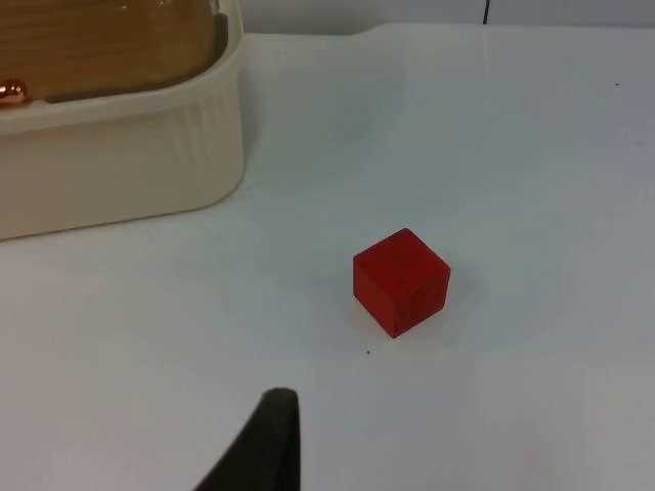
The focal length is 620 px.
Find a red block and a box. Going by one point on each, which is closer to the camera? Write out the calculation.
Red block: pixel (401, 281), depth ≈ 42.7 cm
Box: pixel (112, 164), depth ≈ 47.6 cm
Comparison: 42.7 < 47.6
Closer: red block
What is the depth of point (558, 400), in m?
0.418
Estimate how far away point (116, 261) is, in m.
0.509
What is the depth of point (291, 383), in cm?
43.2
